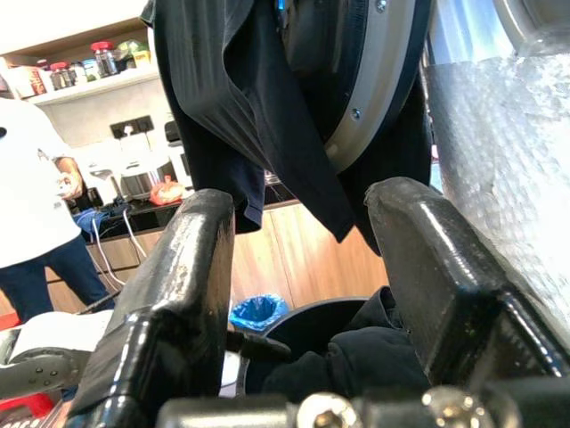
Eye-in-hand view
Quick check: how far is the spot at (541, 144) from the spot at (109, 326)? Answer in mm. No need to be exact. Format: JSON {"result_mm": 187}
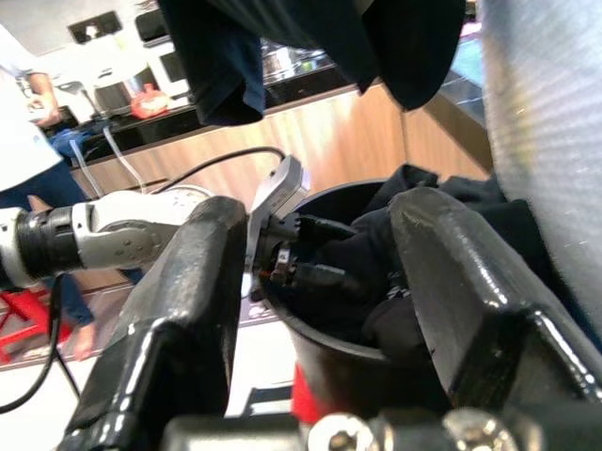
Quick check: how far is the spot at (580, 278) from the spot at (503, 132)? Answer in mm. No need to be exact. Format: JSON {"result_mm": 134}
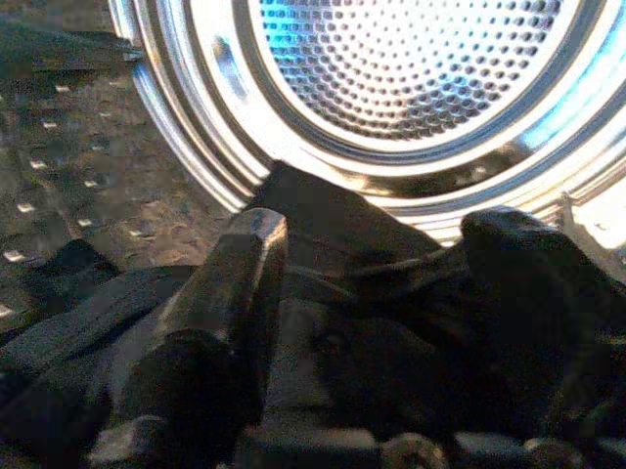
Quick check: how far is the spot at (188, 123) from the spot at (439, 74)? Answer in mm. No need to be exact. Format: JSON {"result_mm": 292}
